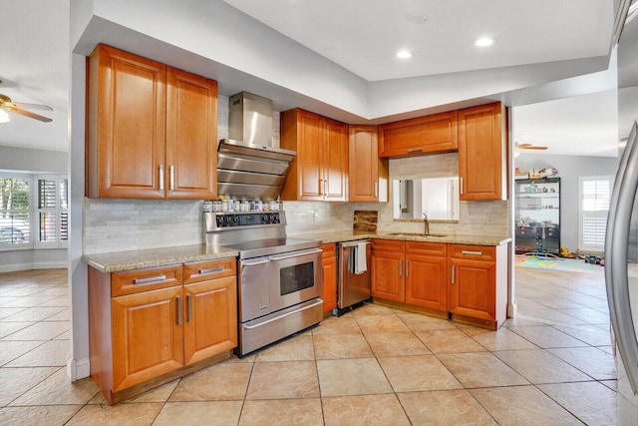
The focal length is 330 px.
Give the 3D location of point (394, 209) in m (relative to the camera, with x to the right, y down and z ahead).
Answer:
(1.06, -0.06, 4.65)

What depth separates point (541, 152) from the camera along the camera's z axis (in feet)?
27.6

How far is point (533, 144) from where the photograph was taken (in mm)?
7293

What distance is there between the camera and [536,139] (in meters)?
6.75

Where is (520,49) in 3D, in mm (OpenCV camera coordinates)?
(1794, -1453, 2936)

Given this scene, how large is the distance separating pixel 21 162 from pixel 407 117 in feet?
24.5

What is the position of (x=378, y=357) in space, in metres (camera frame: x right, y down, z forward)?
(0.49, 1.20, 2.74)

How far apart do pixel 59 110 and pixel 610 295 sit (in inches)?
240

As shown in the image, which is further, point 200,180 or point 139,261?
point 200,180

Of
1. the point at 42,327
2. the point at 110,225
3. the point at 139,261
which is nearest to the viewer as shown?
the point at 139,261

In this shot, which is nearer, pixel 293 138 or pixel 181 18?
pixel 181 18

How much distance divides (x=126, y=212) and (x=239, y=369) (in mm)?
1557

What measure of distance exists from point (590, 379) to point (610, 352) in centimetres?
67

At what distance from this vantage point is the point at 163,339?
2.27 meters

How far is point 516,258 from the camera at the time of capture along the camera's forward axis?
7.69 m

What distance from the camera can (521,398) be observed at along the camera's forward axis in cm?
216

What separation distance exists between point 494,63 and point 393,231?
7.55 feet

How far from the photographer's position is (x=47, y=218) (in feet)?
23.3

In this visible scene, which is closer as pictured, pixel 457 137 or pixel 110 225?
pixel 110 225

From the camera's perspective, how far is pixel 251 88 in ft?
10.3

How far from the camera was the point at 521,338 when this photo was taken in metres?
3.12

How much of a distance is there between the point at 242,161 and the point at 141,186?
3.34ft

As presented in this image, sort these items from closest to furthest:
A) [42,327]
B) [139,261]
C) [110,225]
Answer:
[139,261] → [110,225] → [42,327]
